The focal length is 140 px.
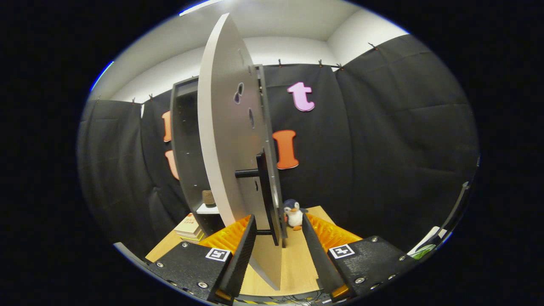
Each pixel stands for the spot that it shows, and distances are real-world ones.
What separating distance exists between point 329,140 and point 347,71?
659 millimetres

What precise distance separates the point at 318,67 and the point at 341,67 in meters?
0.185

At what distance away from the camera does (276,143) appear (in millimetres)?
914

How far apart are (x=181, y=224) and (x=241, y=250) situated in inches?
32.36

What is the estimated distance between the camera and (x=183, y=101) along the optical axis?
0.456 metres

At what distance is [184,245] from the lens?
6.3cm

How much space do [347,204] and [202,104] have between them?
3.928 feet

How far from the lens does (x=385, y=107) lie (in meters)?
0.588

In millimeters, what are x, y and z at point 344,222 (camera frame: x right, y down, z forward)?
(621, 661, 1013)

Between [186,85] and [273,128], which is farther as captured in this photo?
[273,128]

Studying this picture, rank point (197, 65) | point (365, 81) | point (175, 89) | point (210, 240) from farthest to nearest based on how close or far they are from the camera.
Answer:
point (197, 65) → point (365, 81) → point (175, 89) → point (210, 240)

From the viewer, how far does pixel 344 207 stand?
3.237ft

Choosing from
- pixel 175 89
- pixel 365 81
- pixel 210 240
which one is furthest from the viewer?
pixel 365 81

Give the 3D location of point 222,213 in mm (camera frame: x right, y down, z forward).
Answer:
(-54, 64, 124)

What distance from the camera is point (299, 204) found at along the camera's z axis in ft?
3.242

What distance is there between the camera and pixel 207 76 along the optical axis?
0.342 ft

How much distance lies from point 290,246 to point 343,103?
3.638 feet

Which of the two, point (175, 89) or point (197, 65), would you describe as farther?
point (197, 65)

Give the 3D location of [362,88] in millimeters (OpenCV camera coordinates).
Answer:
(592, -548, 691)

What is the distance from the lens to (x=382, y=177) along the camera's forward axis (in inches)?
28.08

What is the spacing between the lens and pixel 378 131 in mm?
694

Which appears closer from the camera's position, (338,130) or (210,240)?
(210,240)

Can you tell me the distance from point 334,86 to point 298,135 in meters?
0.535
